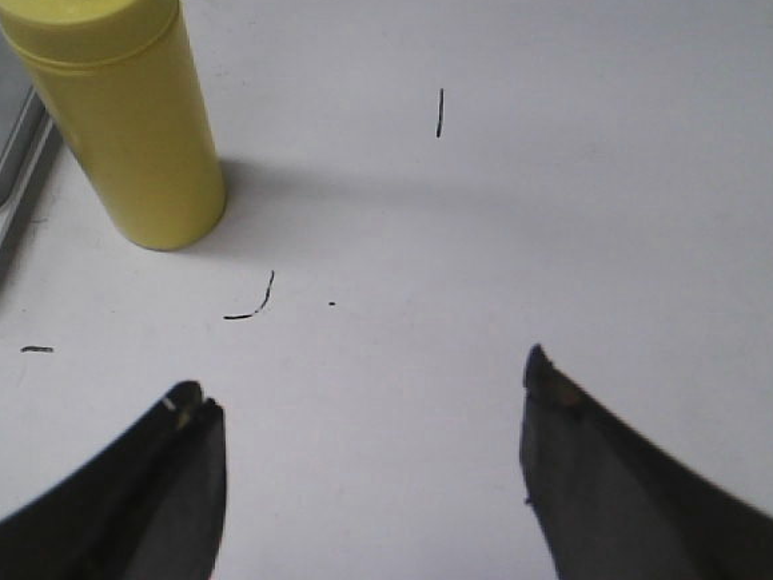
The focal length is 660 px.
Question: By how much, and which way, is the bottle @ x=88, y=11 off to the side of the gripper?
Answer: Left by 9 cm.

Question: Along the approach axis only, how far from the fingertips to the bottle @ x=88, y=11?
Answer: 13 cm.

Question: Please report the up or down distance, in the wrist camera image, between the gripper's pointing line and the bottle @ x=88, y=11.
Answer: Up by 7 cm.

